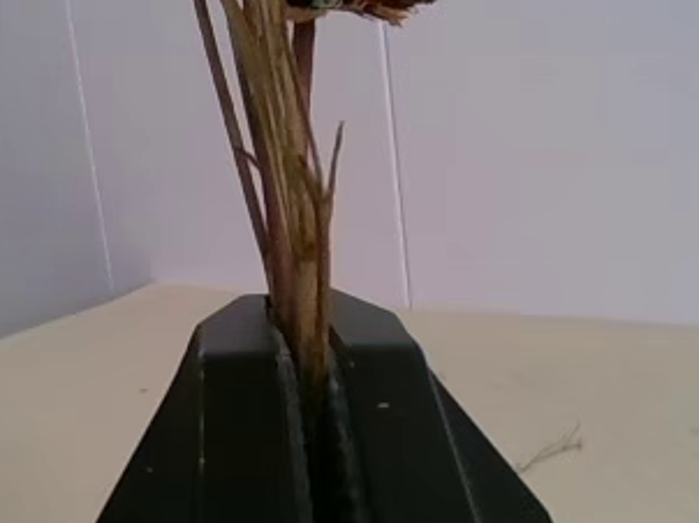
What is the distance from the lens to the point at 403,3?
0.11 m

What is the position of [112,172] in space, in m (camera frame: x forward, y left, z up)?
(0.862, 0.232, 0.086)

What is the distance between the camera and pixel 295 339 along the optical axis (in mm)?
86

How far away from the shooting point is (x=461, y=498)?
0.07 metres

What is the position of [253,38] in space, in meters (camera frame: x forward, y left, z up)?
(0.093, 0.010, 0.023)

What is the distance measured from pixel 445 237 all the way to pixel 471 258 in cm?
2.5

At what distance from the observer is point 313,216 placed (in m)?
0.09

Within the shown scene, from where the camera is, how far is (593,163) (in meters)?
0.64

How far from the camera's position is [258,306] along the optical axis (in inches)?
3.44

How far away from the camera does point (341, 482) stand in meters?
0.07

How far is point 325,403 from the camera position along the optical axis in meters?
0.08

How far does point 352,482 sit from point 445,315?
2.151 ft

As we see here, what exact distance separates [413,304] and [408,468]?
0.68m

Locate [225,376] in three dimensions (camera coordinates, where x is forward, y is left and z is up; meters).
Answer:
(0.074, 0.010, -0.010)

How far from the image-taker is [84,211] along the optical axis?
0.90 metres
